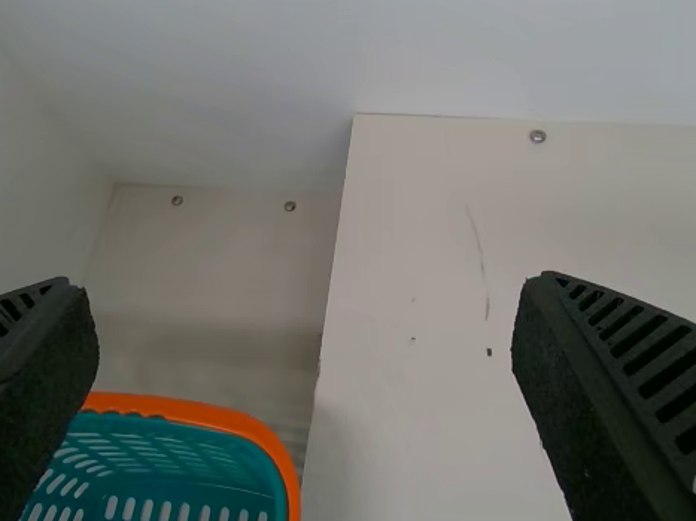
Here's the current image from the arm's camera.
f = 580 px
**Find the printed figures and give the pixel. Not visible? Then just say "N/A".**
N/A

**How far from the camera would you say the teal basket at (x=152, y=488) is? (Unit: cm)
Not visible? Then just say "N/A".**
The depth of the teal basket at (x=152, y=488) is 55.3 cm.

